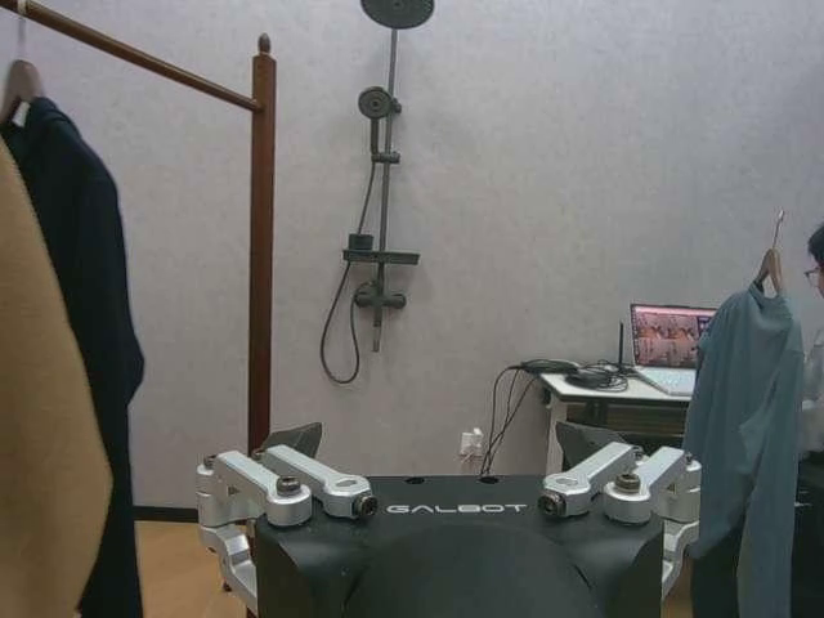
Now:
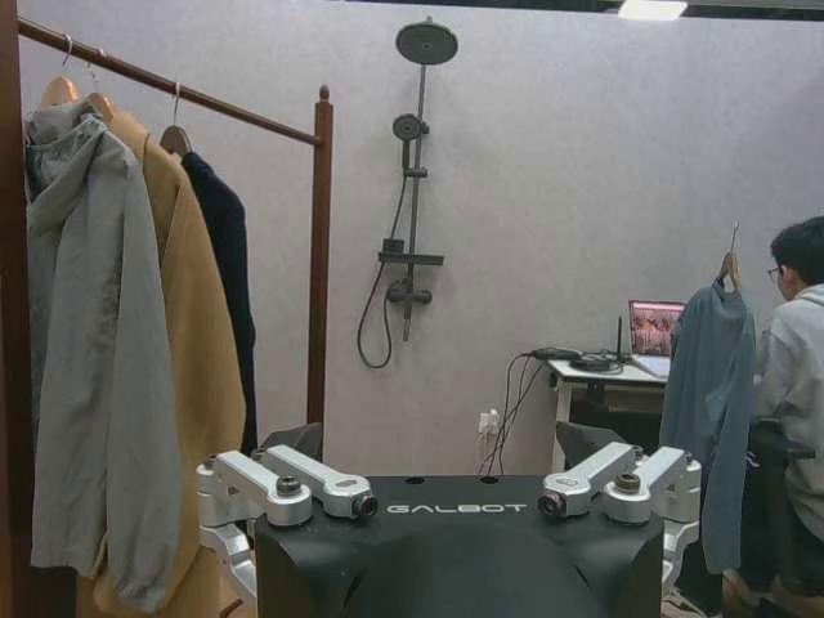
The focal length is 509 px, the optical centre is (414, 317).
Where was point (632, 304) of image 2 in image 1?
[634, 308]
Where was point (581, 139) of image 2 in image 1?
[574, 121]
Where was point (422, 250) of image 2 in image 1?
[394, 247]
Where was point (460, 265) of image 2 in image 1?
[437, 265]
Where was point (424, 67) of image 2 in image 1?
[394, 33]
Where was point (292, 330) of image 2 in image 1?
[244, 340]
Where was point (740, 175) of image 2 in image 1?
[750, 163]
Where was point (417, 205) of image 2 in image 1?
[388, 195]
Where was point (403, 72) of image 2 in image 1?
[371, 40]
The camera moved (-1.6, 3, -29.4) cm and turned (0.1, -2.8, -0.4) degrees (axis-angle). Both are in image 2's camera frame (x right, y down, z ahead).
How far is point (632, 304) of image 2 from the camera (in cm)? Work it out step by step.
Match in image 1: (634, 308)
Lens distortion: small
With the camera's turn undone = (634, 308) rotated by (-0.1, 2.8, 0.4) degrees = (664, 310)
Shift in x = 664 - 632 = 32 px
Pixels from centre = 664 - 414 = 250 px
Depth = (focal length × move right - pixels from centre × move ahead) / shift = (509 × (-1.6) - 250 × (-29.4)) / 32 = (-814.4 - (-7350)) / 32 = 6535.6 / 32 = 204.2 cm
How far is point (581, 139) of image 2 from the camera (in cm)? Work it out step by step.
Match in image 1: (574, 121)
Lens distortion: small
With the camera's turn undone = (574, 121) rotated by (-0.1, 2.8, 0.4) degrees = (603, 120)
Shift in x = 603 - 581 = 22 px
Pixels from centre = 603 - 414 = 189 px
Depth = (focal length × move right - pixels from centre × move ahead) / shift = (509 × (-1.6) - 189 × (-29.4)) / 22 = (-814.4 - (-5556.6)) / 22 = 4742.2 / 22 = 215.6 cm
